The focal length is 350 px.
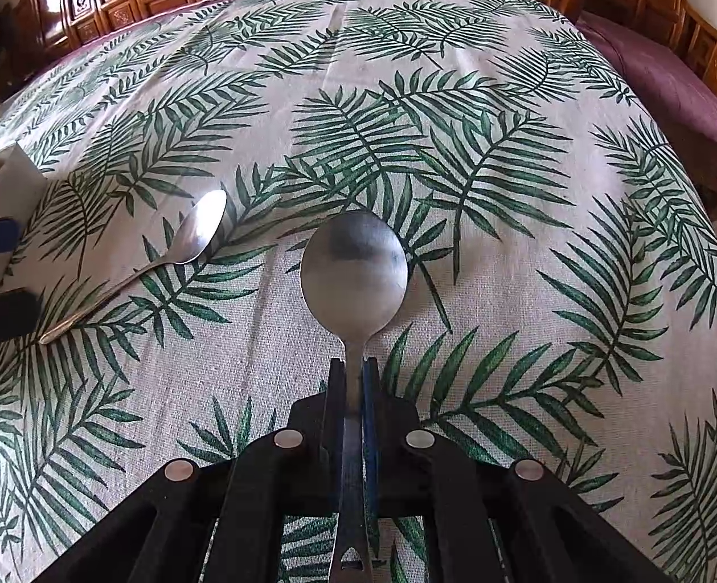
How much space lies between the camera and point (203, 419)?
0.12 metres

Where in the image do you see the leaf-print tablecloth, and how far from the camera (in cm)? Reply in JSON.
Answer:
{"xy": [526, 219], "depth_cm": 16.0}

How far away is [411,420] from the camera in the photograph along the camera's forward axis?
9.3 centimetres

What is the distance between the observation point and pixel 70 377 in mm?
133

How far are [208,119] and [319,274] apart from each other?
6.51 inches

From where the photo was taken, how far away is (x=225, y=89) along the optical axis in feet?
0.77

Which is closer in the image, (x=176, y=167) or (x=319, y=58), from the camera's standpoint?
(x=176, y=167)

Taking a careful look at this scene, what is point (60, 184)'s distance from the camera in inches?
8.09

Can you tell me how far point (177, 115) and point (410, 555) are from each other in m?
0.31

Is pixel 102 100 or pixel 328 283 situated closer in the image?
pixel 328 283

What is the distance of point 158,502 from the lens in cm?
5.4

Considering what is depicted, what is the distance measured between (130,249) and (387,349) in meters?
0.15

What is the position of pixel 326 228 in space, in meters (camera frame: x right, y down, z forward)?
(-0.013, -0.026, 0.143)

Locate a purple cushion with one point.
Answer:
[674, 88]

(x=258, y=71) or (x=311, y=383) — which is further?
(x=258, y=71)

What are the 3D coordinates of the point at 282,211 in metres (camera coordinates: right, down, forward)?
(-0.038, -0.040, 0.169)

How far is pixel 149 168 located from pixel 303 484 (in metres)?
0.22

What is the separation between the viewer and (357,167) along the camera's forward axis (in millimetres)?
180

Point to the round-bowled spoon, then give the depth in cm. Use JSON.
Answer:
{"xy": [353, 273], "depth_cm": 14.0}

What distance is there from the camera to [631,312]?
0.13 meters
